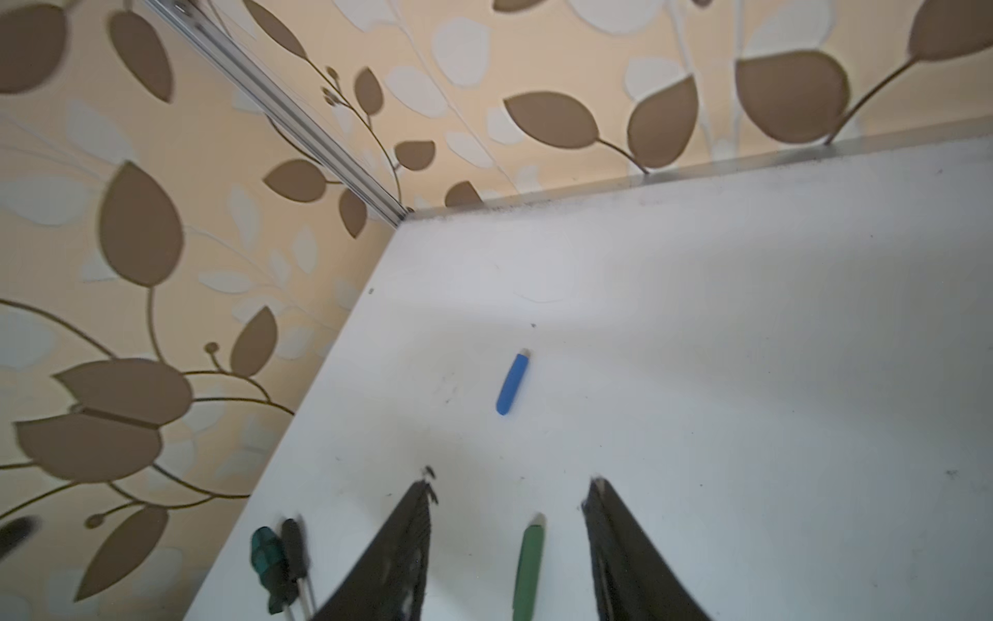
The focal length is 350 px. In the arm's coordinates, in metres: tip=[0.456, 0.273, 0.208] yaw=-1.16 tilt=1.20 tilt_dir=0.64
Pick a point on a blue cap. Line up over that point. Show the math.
Blue cap: at (513, 384)
Going straight down, the gripper lands at: (661, 554)
Offset right in the picture ≈ -0.102 m
Offset up in the picture ≈ 0.136 m
Picture right, in the arm's axes = (cos(yaw), sin(yaw)) = (cos(-1.16), sin(-1.16)) = (0.399, -0.917)
Picture up, in the arm's axes = (-sin(yaw), cos(yaw)) = (0.917, 0.399)
Move = offset right * picture right + offset up * picture up = -0.102 * (0.399, -0.917) + 0.136 * (0.917, 0.399) = (0.084, 0.148) m
Goal = tip + move = (0.456, 0.273) + (0.084, 0.148) = (0.540, 0.421) m
Distance to move = sqrt(0.084^2 + 0.148^2) = 0.170 m
Lined up to begin with (within 0.02 m)? 0.170 >= 0.02, so no
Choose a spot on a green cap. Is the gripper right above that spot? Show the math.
Green cap: at (528, 570)
Going straight down, the gripper lands at: (661, 554)
Offset right in the picture ≈ -0.095 m
Offset up in the picture ≈ -0.005 m
Picture right, in the arm's axes = (cos(yaw), sin(yaw)) = (cos(-1.16), sin(-1.16)) = (0.399, -0.917)
Picture up, in the arm's axes = (-sin(yaw), cos(yaw)) = (0.917, 0.399)
Move = offset right * picture right + offset up * picture up = -0.095 * (0.399, -0.917) + (-0.005) * (0.917, 0.399) = (-0.042, 0.085) m
Goal = tip + move = (0.456, 0.273) + (-0.042, 0.085) = (0.414, 0.358) m
Distance to move = sqrt((-0.042)^2 + 0.085^2) = 0.095 m
Lined up (within 0.02 m)? 0.095 >= 0.02, so no
